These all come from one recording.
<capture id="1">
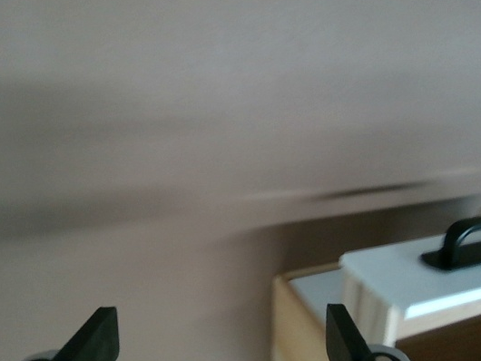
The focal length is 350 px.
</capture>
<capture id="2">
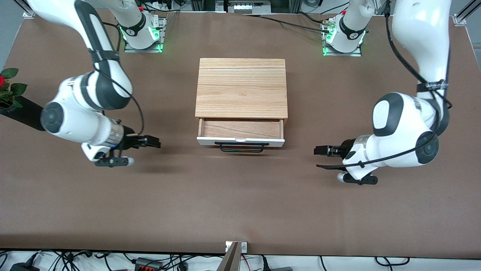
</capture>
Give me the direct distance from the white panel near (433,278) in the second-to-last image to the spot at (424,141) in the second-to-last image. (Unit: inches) 9.8 inches
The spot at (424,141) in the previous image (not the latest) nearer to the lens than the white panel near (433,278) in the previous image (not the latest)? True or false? false
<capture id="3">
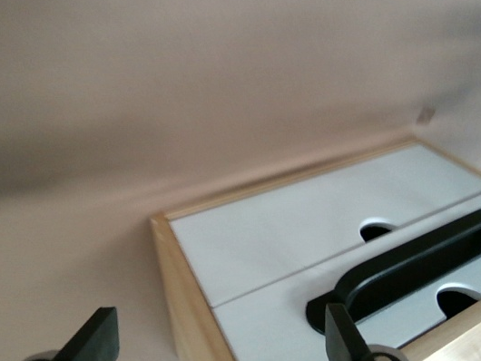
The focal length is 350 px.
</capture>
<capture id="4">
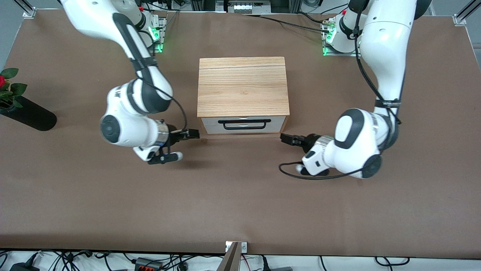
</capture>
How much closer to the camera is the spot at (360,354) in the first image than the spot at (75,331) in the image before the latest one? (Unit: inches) 9.7 inches
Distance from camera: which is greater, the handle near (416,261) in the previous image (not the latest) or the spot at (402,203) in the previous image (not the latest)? the spot at (402,203) in the previous image (not the latest)
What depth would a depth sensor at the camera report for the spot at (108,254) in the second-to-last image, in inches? 12.8 inches
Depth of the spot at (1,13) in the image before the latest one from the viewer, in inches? 7.7 inches
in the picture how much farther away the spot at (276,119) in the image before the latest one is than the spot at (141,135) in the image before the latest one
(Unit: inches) 2.2 inches
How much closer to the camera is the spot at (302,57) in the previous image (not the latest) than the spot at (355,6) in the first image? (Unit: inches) 2.0 inches
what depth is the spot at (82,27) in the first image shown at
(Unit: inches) 11.3 inches
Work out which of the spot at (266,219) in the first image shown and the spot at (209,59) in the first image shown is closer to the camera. the spot at (209,59) in the first image shown
